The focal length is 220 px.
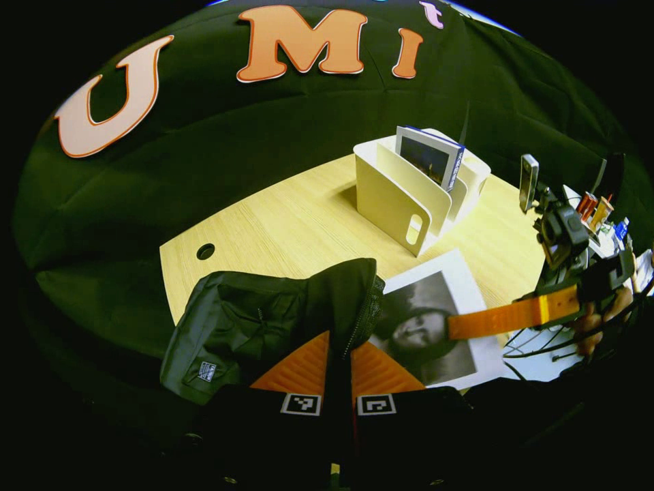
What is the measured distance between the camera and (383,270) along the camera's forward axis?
0.45 m

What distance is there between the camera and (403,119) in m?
0.76

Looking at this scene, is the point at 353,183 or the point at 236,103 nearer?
the point at 236,103

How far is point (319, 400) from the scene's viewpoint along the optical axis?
0.06 meters

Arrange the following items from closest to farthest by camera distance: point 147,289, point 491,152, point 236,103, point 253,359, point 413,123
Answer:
point 253,359 < point 236,103 < point 147,289 < point 413,123 < point 491,152

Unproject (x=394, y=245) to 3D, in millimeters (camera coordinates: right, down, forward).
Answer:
(157, 1, 491)

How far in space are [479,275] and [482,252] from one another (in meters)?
0.09

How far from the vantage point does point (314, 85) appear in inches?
17.32

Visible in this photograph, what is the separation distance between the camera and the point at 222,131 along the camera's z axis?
41.4 centimetres

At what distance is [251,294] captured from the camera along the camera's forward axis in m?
0.34

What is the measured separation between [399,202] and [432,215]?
0.12 meters

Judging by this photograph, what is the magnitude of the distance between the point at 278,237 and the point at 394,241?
0.927 feet

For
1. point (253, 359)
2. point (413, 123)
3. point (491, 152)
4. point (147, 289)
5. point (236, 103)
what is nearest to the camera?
point (253, 359)

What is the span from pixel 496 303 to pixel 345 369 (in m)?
0.46

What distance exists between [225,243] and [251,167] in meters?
0.25

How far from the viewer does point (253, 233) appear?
0.54 m

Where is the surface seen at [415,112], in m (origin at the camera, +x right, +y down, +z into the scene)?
(0.395, -0.681, 0.750)

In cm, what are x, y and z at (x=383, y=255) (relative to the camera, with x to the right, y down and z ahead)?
(12.6, 2.5, 47.5)

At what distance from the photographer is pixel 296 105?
469 millimetres

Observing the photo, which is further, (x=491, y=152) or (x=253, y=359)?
(x=491, y=152)

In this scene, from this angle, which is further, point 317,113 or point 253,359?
point 317,113

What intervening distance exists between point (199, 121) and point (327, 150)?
43.9 cm

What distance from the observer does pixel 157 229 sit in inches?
19.30
